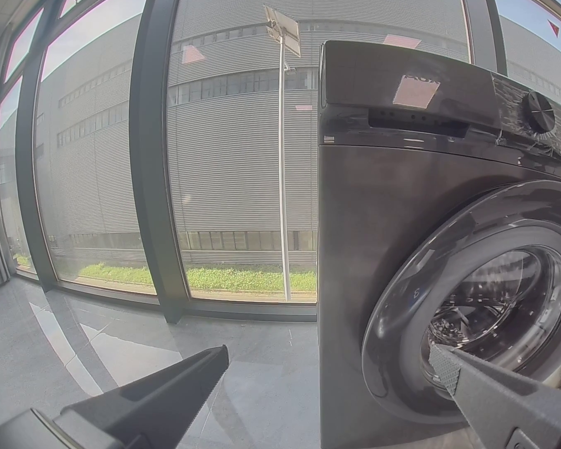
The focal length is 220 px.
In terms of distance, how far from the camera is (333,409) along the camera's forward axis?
316 mm

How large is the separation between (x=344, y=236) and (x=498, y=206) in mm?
182

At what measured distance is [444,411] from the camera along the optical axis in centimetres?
24.1

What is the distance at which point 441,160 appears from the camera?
0.623ft

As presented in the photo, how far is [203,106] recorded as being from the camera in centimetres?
86.6

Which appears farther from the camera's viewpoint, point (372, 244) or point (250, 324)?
point (250, 324)

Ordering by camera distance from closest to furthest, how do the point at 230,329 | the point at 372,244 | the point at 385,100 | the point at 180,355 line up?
1. the point at 385,100
2. the point at 372,244
3. the point at 180,355
4. the point at 230,329

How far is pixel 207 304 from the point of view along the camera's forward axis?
1085 mm

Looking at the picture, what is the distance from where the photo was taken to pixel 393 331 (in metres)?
0.22

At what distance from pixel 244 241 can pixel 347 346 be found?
0.76 metres

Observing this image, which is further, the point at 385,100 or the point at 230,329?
the point at 230,329

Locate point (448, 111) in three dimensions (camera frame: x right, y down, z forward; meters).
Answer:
(0.170, -0.126, 0.170)

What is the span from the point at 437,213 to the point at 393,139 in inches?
3.88

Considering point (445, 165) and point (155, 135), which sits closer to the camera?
point (445, 165)

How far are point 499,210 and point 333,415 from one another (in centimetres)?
45.5

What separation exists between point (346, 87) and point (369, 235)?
6.31 inches

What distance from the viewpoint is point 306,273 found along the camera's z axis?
0.96 metres

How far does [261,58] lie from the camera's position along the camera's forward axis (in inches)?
30.38

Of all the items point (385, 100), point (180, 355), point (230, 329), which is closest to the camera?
point (385, 100)

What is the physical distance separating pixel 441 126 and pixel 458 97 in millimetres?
43

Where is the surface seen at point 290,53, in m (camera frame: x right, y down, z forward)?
(0.012, -0.685, 0.744)

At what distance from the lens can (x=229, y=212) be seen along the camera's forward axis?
3.145 feet

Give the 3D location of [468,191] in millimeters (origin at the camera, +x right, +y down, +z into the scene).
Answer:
(215, -44, 191)
